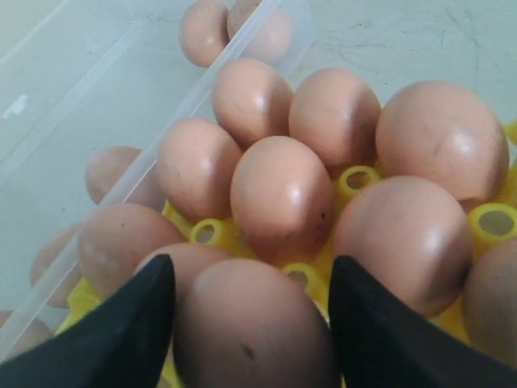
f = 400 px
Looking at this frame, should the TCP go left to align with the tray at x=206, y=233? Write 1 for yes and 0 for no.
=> 1
